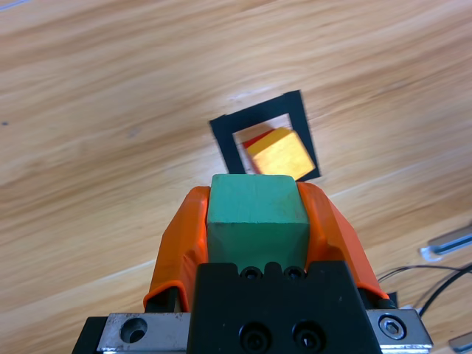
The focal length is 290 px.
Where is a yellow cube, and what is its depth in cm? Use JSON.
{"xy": [280, 155], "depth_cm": 23.9}
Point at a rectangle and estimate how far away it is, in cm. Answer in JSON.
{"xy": [225, 136], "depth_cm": 31.1}
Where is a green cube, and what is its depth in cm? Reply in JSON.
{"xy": [256, 217], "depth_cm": 11.4}
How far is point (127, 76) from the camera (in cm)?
28.2
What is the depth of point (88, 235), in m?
0.32
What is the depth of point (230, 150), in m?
0.32
